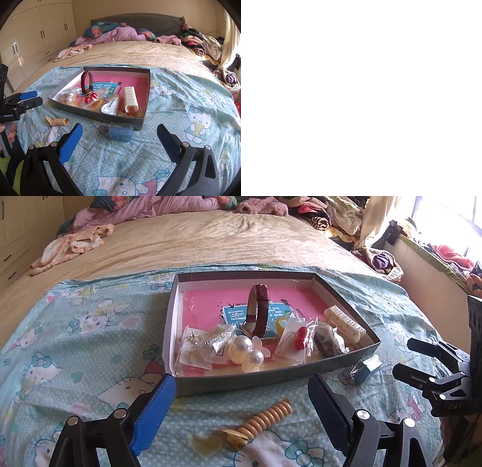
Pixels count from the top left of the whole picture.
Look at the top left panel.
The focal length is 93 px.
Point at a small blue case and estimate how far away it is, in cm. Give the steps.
Pixel: (120, 132)
Endpoints: (108, 131), (132, 133)
Apparent size = √((132 - 108)² + (133 - 131)²) = 24 px
Actual size ≈ 4.2 cm
Depth = focal length · actual size / apparent size = 93 · 4.2 / 24 = 16.3 cm
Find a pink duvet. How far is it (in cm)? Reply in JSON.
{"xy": [120, 34], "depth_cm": 117.3}
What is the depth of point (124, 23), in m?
1.363
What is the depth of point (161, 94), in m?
0.258
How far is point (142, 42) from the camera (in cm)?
104.2
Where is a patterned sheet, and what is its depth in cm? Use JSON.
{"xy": [188, 105], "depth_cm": 19.7}
